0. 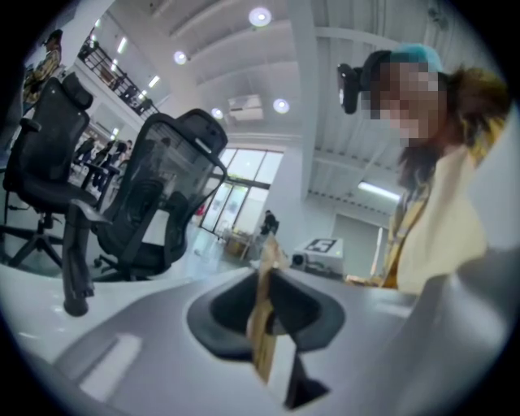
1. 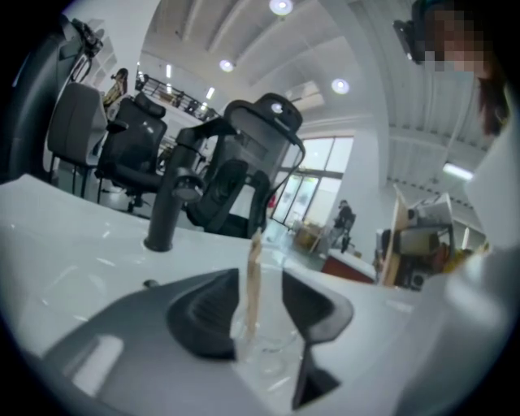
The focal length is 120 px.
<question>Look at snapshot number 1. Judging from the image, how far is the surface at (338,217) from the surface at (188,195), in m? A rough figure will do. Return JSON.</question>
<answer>{"result_m": 3.1}</answer>
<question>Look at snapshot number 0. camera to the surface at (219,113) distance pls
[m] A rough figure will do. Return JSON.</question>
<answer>{"result_m": 4.5}</answer>
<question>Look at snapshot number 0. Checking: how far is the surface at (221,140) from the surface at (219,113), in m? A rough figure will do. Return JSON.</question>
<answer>{"result_m": 5.7}</answer>
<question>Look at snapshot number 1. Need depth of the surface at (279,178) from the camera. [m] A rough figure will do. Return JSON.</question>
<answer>{"result_m": 0.7}</answer>
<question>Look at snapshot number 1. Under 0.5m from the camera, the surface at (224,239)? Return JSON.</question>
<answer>{"result": true}</answer>
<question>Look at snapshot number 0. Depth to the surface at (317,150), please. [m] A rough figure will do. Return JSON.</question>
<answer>{"result_m": 2.2}</answer>
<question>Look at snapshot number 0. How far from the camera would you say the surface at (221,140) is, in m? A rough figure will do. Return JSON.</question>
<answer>{"result_m": 0.6}</answer>
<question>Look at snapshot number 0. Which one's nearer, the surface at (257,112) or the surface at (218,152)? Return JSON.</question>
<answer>{"result": "surface at (218,152)"}</answer>
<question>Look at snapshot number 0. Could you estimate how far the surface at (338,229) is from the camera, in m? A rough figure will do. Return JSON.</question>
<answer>{"result_m": 3.5}</answer>
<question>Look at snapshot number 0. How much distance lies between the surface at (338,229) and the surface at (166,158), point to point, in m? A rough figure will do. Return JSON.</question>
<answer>{"result_m": 4.3}</answer>
